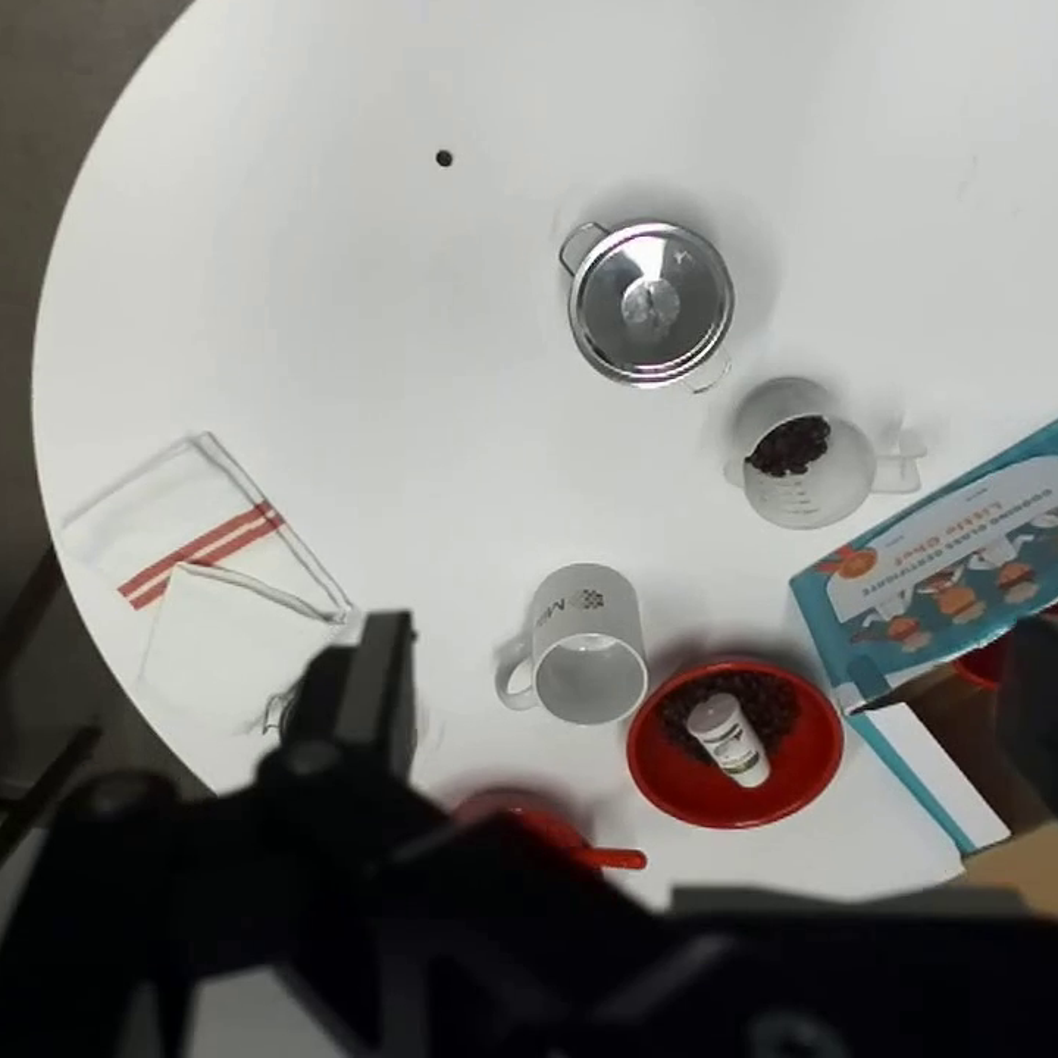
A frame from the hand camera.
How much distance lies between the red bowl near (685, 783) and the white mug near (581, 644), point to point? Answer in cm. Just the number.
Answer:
16
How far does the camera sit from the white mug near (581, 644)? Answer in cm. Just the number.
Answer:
84
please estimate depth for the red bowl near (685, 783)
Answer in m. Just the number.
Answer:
0.89
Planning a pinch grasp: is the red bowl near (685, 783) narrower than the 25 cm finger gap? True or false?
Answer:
True
